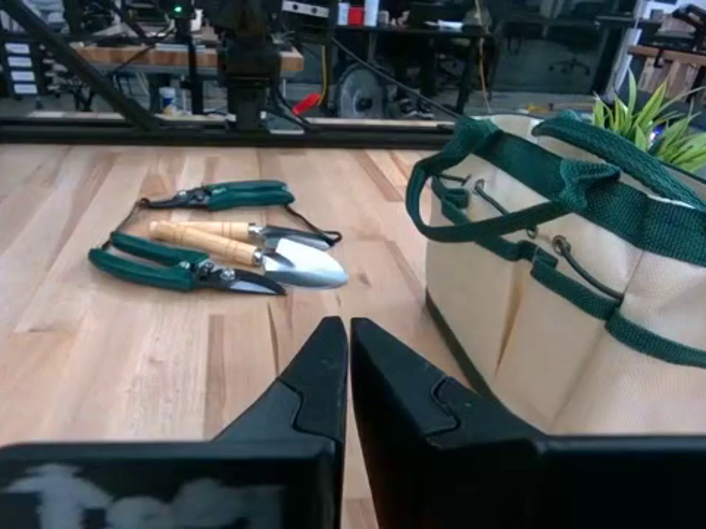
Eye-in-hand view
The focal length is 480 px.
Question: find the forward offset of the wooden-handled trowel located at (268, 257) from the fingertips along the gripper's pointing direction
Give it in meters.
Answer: 0.289 meters

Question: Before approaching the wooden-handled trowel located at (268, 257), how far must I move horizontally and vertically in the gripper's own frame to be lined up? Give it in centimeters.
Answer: left: 4.7 centimeters and down: 8.6 centimeters

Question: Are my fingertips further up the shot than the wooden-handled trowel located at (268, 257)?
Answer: no

